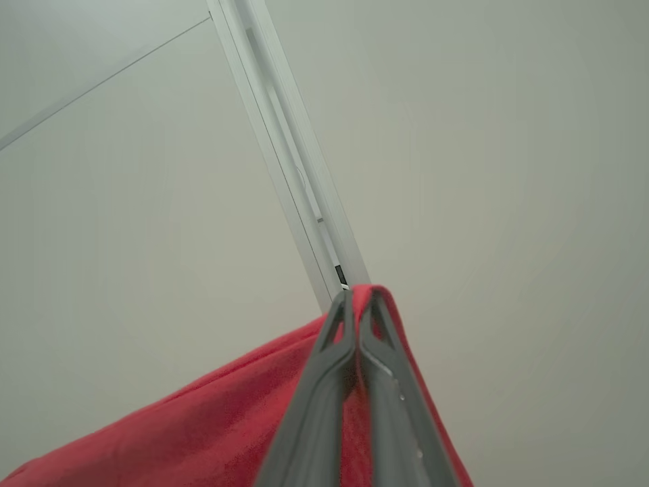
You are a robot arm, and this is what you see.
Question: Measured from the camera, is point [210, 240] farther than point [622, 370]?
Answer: yes

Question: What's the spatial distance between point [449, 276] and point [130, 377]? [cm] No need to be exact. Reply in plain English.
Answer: Point [449, 276] and point [130, 377] sit about 49 centimeters from each other.

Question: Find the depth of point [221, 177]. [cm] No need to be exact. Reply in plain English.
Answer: From the viewpoint of this photo, point [221, 177] is 47 centimeters away.

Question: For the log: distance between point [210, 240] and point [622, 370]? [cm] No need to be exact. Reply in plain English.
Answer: A string stretched from point [210, 240] to point [622, 370] would measure 52 centimeters.

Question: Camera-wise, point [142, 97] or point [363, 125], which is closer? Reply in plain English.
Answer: Of point [142, 97] and point [363, 125], the camera is closer to point [363, 125].

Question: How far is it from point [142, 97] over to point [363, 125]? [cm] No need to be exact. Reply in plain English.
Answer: The distance separating point [142, 97] and point [363, 125] is roughly 33 centimeters.

